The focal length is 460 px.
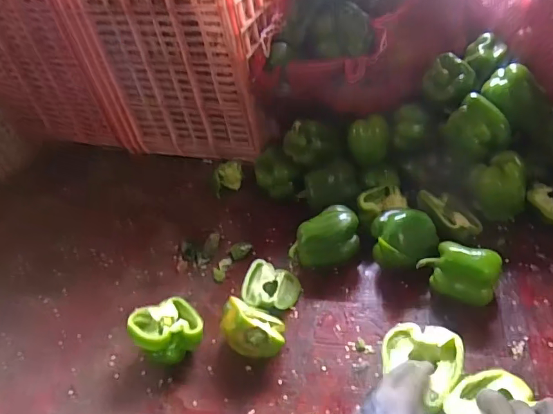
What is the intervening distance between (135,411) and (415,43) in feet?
2.038

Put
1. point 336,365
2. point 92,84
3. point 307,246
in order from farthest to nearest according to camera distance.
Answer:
point 92,84 > point 307,246 > point 336,365

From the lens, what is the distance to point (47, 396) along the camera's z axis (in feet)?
1.872

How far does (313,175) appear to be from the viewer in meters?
0.722

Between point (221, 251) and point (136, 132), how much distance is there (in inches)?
14.41

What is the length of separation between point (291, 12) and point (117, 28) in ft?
0.989

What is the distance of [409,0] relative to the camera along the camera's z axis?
0.652 metres

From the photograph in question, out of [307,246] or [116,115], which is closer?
[307,246]

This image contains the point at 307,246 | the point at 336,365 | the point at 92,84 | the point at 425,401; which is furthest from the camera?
the point at 92,84

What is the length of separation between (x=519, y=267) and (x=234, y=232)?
435mm

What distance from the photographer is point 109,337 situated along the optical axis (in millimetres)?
623

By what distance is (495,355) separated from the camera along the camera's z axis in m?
0.516

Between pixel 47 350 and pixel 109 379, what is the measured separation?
114mm

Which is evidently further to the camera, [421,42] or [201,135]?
[201,135]

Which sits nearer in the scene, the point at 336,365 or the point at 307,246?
the point at 336,365

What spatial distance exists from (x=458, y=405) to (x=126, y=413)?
360mm

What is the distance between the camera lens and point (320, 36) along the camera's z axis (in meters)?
0.726

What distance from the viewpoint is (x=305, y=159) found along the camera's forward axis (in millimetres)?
752

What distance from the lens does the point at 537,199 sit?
2.167 feet

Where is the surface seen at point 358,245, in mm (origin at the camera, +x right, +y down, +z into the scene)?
(119, 56, 647)

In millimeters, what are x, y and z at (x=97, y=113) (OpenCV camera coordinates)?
(-366, -194, 994)

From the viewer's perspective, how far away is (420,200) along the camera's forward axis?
67.4 cm

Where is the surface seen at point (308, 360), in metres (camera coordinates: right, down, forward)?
(0.039, 0.185, 0.548)
